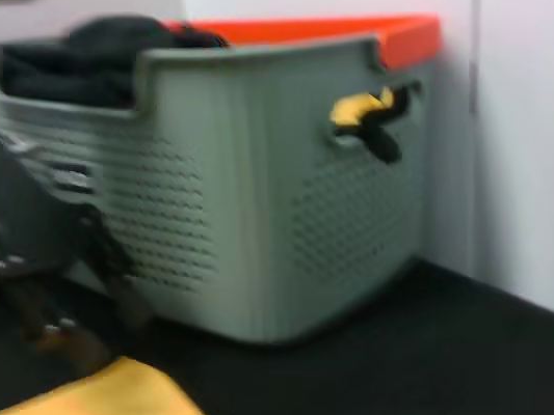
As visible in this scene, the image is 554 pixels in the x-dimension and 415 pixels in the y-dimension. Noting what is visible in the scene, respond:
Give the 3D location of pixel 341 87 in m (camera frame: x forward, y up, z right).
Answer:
(0.418, 0.080, 0.043)

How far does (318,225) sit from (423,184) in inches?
6.78

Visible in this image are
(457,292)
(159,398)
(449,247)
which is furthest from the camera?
(449,247)

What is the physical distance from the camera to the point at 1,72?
1.694ft

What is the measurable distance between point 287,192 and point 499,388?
17.9 cm

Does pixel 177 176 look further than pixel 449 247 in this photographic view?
No

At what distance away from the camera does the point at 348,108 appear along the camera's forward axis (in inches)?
17.23

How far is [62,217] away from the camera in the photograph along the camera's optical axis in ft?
1.201

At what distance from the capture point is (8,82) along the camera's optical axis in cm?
50.7

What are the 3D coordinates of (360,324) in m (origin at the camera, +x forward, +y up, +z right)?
(0.469, -0.087, 0.062)

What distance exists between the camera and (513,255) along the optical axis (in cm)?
58.0

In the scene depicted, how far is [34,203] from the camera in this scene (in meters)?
0.358

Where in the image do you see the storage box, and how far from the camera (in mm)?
(249, 195), 387 mm

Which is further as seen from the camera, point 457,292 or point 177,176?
point 457,292

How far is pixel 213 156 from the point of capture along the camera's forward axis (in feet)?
1.260

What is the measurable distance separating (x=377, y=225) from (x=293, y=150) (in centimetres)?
13.2

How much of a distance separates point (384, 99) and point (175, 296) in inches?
8.46

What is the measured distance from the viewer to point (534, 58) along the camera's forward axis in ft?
1.661
